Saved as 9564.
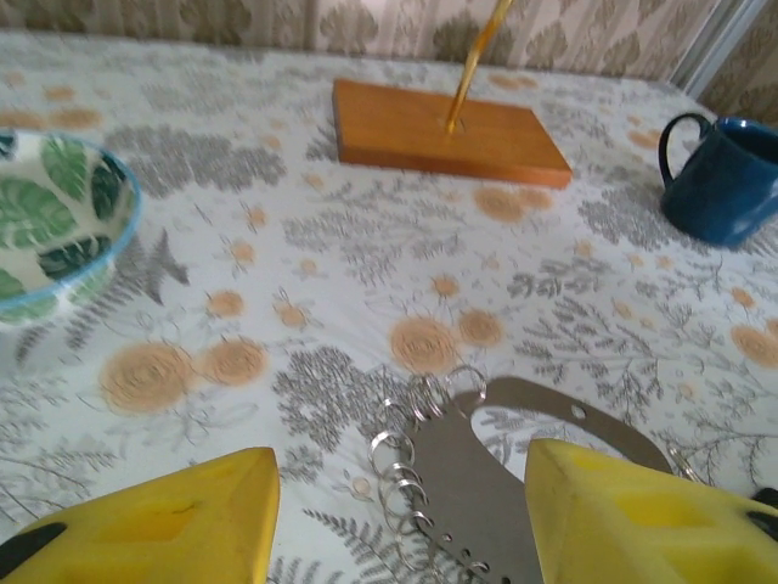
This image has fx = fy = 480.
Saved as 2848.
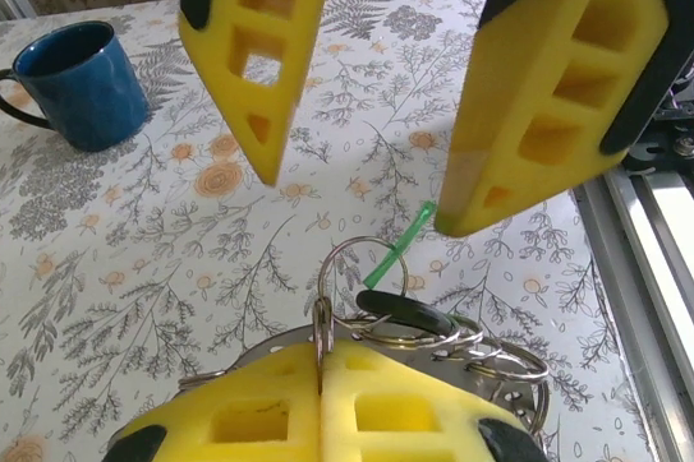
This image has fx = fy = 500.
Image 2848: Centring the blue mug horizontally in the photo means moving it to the right.
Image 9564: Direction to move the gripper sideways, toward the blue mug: right.
